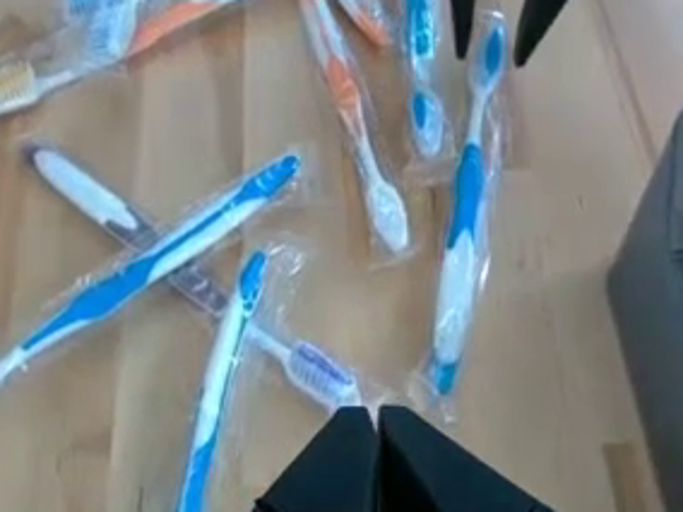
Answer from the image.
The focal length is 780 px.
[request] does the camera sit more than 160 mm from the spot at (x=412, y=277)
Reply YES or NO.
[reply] YES
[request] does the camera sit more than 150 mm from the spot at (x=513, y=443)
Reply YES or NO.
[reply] YES
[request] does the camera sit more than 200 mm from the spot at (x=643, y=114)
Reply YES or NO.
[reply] YES
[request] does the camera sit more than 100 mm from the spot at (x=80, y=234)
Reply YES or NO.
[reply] YES
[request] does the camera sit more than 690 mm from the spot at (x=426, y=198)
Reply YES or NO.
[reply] NO
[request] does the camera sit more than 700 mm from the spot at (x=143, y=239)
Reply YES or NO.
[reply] NO
